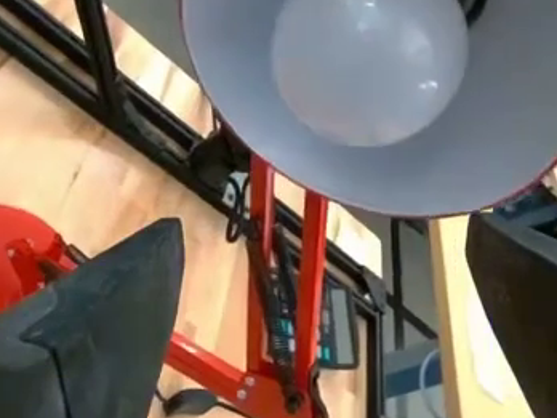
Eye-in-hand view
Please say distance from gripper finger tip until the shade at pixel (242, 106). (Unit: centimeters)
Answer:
Distance is 9.7 centimeters.
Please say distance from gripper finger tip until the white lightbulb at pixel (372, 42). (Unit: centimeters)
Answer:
Distance is 6.6 centimeters.
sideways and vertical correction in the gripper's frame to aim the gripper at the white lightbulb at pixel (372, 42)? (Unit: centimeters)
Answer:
The gripper should go 1.7 centimeters right and 3.3 centimeters up.
